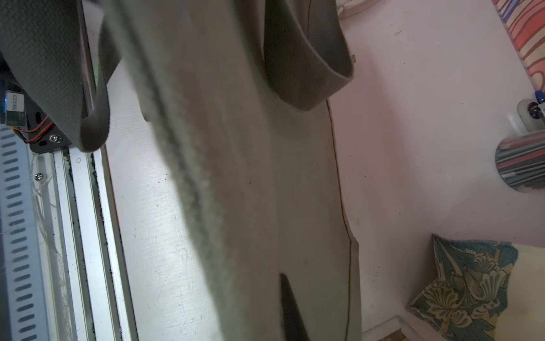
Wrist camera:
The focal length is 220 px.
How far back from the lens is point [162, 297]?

Close to 28.1 centimetres.

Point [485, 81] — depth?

I'd estimate 37.5 centimetres.

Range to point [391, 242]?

Around 31.8 centimetres.

